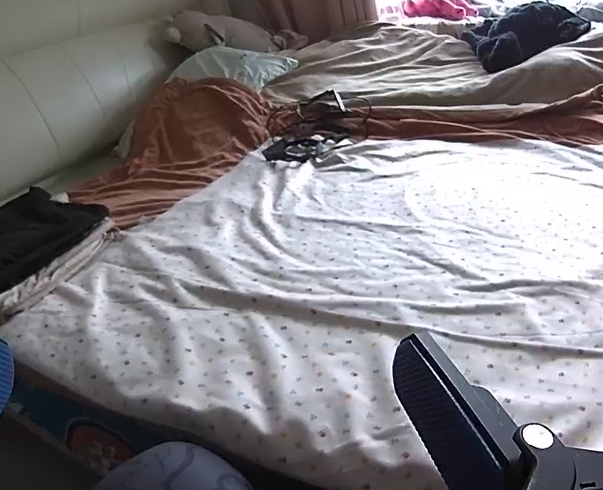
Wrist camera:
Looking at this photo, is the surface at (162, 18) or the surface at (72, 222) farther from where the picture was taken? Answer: the surface at (162, 18)
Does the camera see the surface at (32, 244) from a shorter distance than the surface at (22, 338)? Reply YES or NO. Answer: NO
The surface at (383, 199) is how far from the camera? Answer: 83.2cm
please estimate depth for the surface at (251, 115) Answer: 124.5cm
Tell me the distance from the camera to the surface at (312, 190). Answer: 90.5cm
